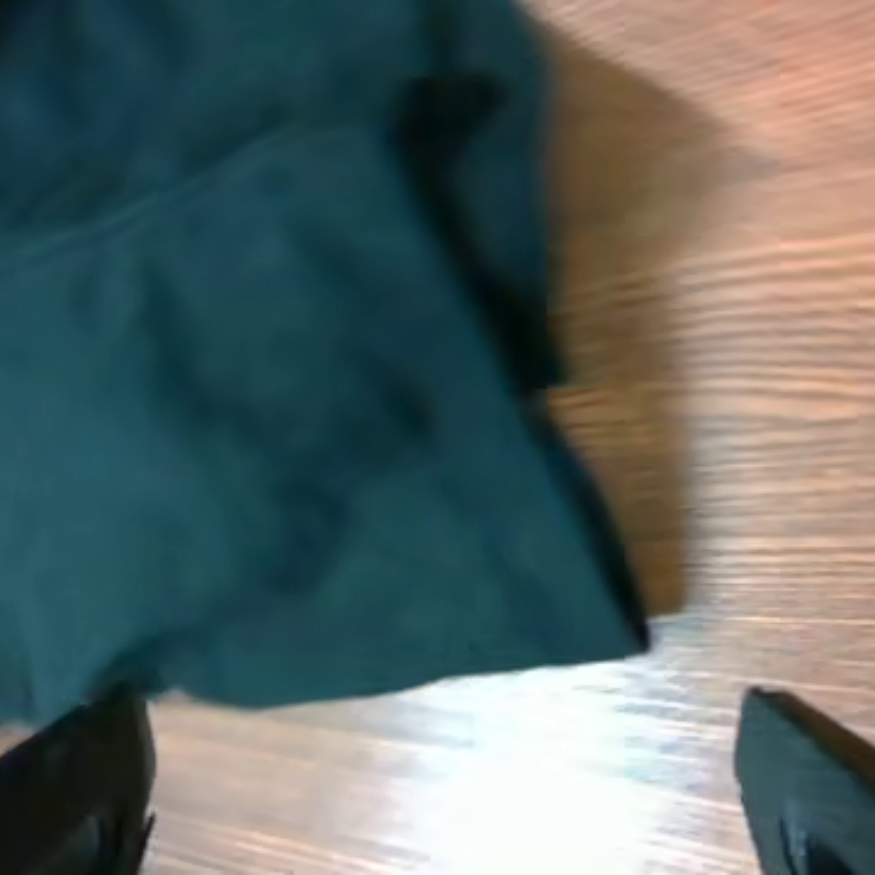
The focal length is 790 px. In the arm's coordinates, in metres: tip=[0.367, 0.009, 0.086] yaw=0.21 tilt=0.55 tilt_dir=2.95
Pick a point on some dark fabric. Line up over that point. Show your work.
Dark fabric: pixel (142, 343)
Where the gripper would land: (676, 507)
Offset right in the image ≈ -0.119 m
Offset up in the image ≈ 0.035 m
Image right, in the arm's axes = (cos(yaw), sin(yaw)) = (cos(0.21), sin(0.21)) = (0.978, 0.208)
Image up, in the arm's axes = (-sin(yaw), cos(yaw)) = (-0.208, 0.978)
Move = offset right × image right + offset up × image up = -0.119 × (0.978, 0.208) + 0.035 × (-0.208, 0.978) = (-0.124, 0.009) m
Target = tip + move = (0.367, 0.009) + (-0.124, 0.009) = (0.243, 0.018) m
Distance to move = √((-0.124)² + 0.009²) = 0.124 m
Lined up before the move (within 0.02 m)? 0.124 ≥ 0.02, so no
